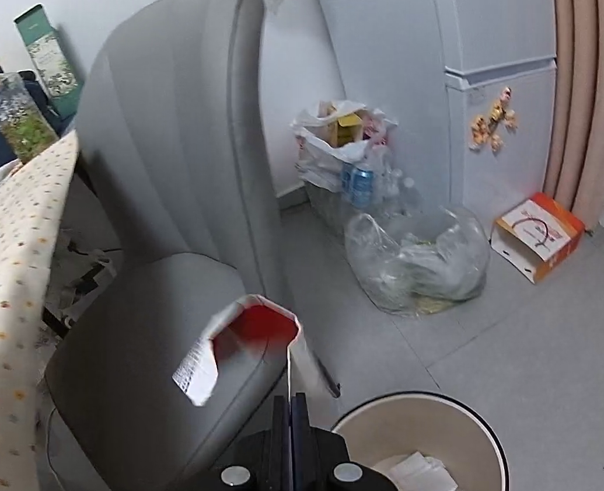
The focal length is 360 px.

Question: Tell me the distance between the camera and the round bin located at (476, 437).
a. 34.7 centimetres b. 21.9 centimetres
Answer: a.

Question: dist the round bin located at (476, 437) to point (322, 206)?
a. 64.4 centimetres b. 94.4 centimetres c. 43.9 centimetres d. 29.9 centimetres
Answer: b.

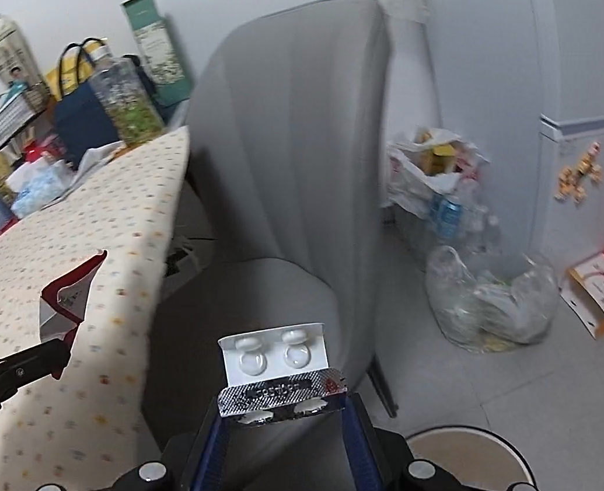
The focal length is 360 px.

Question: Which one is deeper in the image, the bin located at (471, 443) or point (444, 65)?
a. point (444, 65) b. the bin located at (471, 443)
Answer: a.

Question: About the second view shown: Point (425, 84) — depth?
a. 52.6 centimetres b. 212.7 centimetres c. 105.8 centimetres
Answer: c.

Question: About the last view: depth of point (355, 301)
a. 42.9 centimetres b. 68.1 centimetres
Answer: a.

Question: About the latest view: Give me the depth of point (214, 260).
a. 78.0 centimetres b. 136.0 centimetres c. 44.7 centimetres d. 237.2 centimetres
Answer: a.

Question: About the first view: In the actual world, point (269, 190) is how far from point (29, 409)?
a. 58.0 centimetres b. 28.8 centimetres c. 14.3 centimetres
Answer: b.

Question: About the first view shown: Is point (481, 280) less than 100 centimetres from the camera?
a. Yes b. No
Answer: a.

